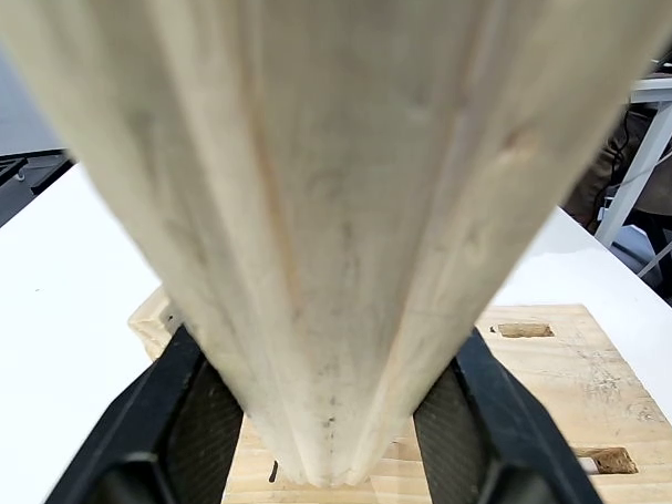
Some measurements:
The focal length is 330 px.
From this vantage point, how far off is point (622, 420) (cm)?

roughly 14.0 centimeters

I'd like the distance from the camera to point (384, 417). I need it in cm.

roughly 7.1 centimeters

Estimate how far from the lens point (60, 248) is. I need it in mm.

roughly 392 millimeters

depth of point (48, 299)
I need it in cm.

roughly 32.5 centimeters

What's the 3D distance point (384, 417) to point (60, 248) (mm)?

roughly 461 millimeters

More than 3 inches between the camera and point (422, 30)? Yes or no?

no

